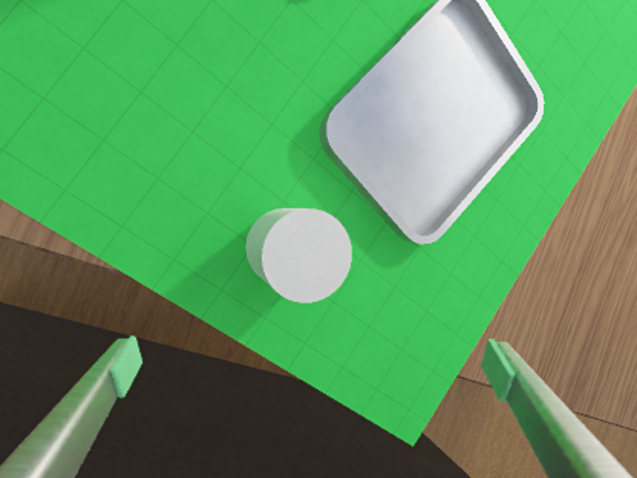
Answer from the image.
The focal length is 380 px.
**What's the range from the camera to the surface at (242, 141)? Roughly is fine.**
Roughly 22cm.

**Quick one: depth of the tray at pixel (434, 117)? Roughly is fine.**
Roughly 26cm.

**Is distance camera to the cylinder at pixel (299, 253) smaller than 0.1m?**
No.

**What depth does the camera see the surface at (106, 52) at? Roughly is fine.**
Roughly 20cm.

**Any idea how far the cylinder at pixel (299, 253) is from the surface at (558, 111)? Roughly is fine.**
Roughly 25cm.

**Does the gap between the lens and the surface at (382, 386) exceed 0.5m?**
No.

